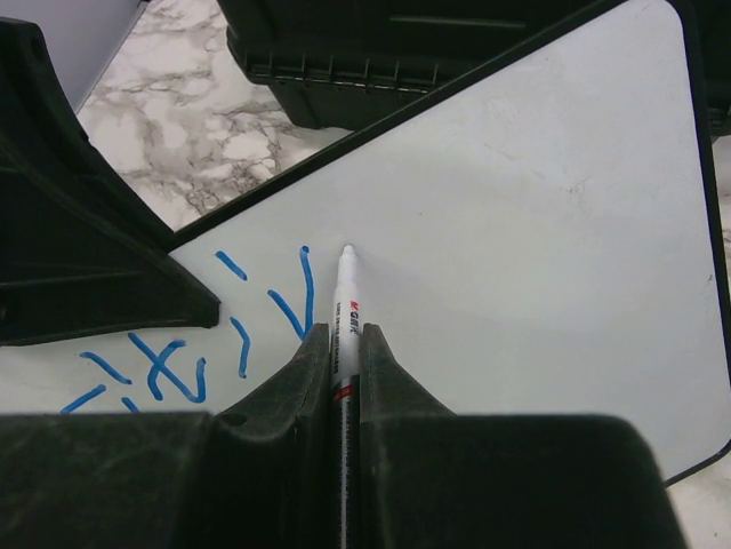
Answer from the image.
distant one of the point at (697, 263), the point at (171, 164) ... point at (171, 164)
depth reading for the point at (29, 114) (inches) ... 6
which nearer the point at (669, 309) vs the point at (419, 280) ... point at (419, 280)
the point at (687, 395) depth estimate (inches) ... 10
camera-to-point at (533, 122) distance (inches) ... 7
